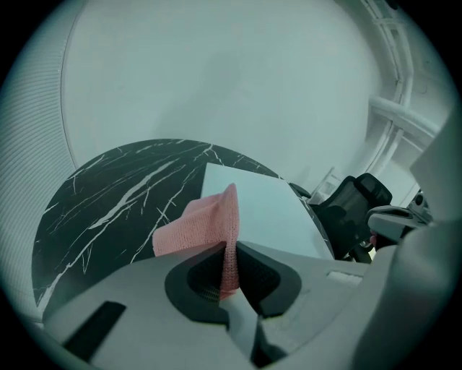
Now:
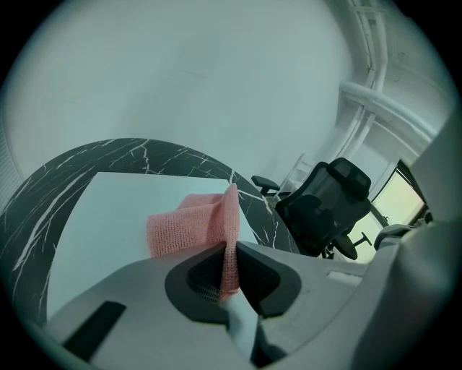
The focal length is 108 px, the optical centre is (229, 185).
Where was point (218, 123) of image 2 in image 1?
[261, 135]
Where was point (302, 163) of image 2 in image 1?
[331, 176]
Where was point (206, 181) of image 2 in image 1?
[274, 179]
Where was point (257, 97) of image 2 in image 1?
[295, 114]
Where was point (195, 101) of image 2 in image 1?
[245, 115]
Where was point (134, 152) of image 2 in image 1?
[207, 153]
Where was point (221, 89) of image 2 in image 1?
[266, 107]
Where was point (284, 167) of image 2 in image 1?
[314, 179]
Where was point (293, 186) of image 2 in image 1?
[321, 198]
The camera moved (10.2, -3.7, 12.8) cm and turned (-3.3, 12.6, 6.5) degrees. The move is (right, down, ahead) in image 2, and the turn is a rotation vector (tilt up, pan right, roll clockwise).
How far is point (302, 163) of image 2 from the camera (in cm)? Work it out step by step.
Same point in image 1: (331, 176)
Lens distortion: too large to triangulate
Estimated depth ~ 137.9 cm
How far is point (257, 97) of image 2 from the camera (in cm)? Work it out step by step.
Same point in image 1: (295, 114)
Lens distortion: too large to triangulate
Estimated depth ~ 65.7 cm
